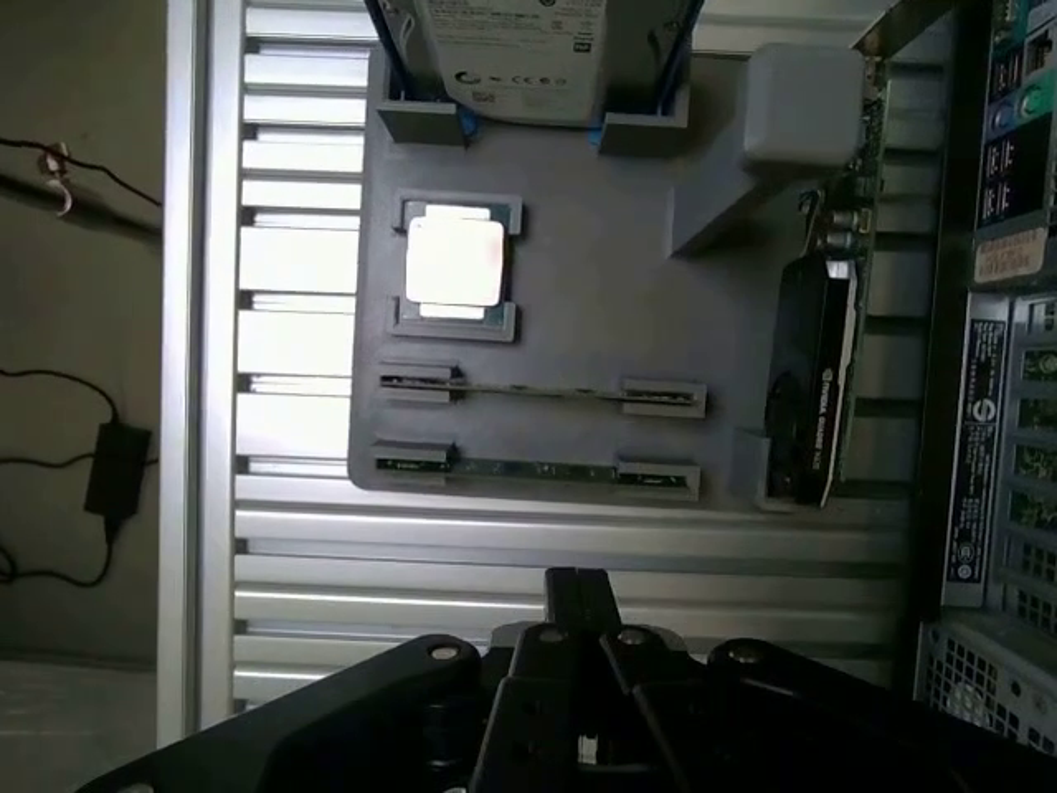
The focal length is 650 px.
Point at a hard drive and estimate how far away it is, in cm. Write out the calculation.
Location: (522, 61)
Endpoints: (392, 63), (682, 63)
Apparent size = 682 − 392 = 290 px
Actual size ≈ 11.0 cm
Depth = focal length × actual size ÷ apparent size = 650 × 11.0 ÷ 290 = 24.7 cm
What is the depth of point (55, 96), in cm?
116.1
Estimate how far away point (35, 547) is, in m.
1.195
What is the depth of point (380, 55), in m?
0.303
